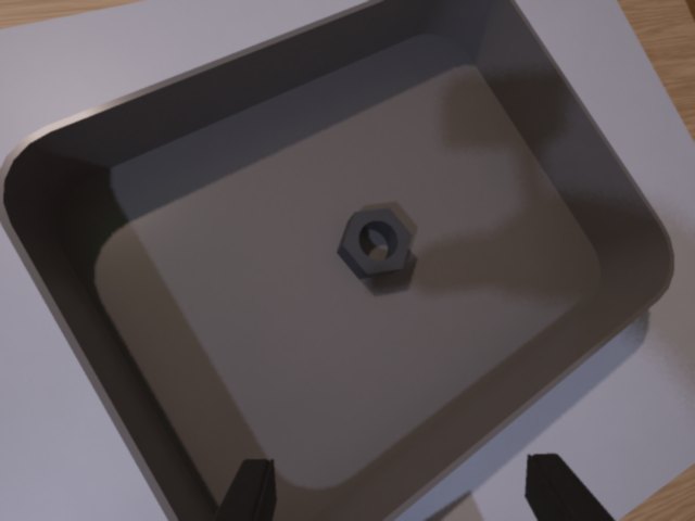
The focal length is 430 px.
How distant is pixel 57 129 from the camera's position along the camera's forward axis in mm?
199

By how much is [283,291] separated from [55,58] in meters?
0.198

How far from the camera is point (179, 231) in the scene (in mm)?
254

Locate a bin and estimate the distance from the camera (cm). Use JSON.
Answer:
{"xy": [254, 284], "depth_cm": 25.7}

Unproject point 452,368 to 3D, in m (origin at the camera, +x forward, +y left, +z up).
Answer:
(0.274, -0.067, -0.069)

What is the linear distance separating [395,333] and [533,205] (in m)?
0.141

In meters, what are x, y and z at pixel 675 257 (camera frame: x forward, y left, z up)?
(0.334, -0.255, 0.002)

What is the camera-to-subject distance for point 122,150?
24.3cm

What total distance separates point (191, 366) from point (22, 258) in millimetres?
98

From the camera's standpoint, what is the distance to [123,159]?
9.89 inches

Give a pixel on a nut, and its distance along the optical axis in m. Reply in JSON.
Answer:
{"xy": [390, 234], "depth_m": 0.270}

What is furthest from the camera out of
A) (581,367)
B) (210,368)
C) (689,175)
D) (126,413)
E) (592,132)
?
(689,175)

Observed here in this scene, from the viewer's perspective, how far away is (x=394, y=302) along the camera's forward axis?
0.900 ft

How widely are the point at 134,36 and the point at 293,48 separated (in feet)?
0.366

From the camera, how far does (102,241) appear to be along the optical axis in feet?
0.800

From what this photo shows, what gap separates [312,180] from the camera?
0.913ft

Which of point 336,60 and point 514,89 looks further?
point 514,89

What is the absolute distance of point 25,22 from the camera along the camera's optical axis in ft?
0.867
